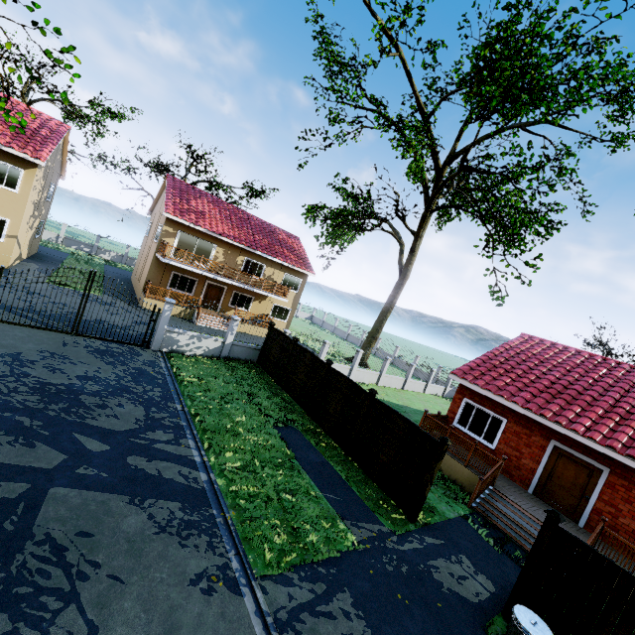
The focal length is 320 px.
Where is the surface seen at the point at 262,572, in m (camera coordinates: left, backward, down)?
(1.02, -5.90, 4.75)

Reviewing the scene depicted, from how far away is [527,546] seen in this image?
9.66 m

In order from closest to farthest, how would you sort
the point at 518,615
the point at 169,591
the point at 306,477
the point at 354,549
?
the point at 169,591 → the point at 518,615 → the point at 354,549 → the point at 306,477

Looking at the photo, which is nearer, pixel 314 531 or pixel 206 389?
pixel 314 531

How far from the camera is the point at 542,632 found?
5.76m

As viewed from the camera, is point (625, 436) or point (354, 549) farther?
point (625, 436)

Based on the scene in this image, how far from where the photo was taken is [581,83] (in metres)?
13.3

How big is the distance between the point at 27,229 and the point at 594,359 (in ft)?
111

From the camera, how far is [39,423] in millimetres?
7645

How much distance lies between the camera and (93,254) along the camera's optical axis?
3631 cm

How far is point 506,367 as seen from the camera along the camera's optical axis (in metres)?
15.0

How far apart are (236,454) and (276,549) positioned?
3075 millimetres

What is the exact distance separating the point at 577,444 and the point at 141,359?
17.2m

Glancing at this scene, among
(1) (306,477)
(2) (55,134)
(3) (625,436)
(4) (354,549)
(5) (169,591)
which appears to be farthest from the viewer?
(2) (55,134)

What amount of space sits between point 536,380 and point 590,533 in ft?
18.4

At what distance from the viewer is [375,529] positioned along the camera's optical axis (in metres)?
8.22

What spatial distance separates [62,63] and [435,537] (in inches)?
590

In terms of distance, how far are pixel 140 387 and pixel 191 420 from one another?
2.49 meters

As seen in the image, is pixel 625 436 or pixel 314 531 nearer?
pixel 314 531

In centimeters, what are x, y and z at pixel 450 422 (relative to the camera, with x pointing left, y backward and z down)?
(-639, -1521, 501)

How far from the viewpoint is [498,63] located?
517 inches

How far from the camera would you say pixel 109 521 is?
5887 millimetres

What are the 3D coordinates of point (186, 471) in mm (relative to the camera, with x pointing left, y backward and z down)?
(3277, -7914, 3846)
